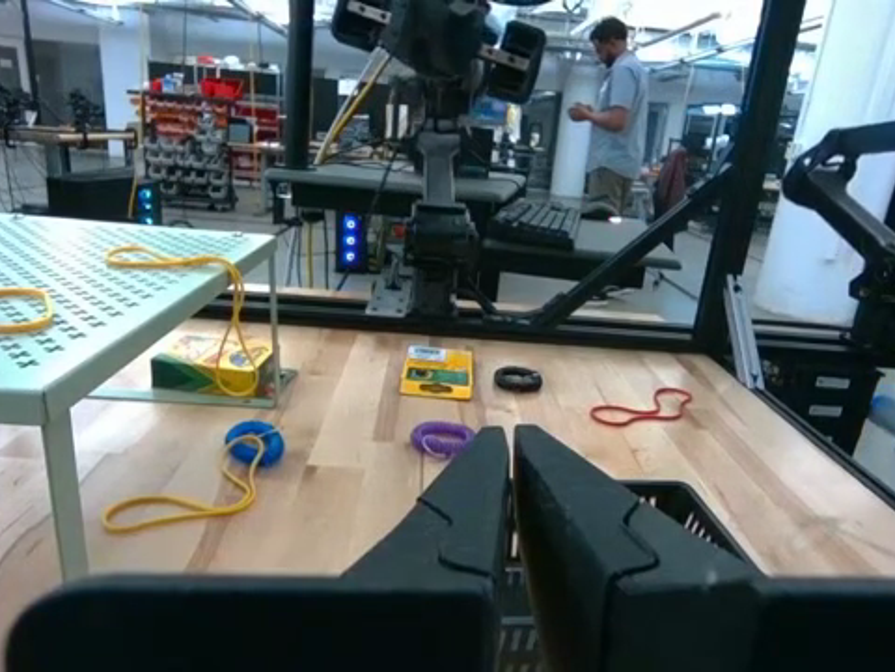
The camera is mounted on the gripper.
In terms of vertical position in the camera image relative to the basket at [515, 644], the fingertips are further up.
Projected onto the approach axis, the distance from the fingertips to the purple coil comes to 35.3 cm.
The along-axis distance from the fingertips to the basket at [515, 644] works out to 10.9 cm.
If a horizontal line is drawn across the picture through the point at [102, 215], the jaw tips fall below it.
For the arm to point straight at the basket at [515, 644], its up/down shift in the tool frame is 16.2 cm down.
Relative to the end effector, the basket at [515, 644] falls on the right.
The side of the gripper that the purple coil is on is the left.
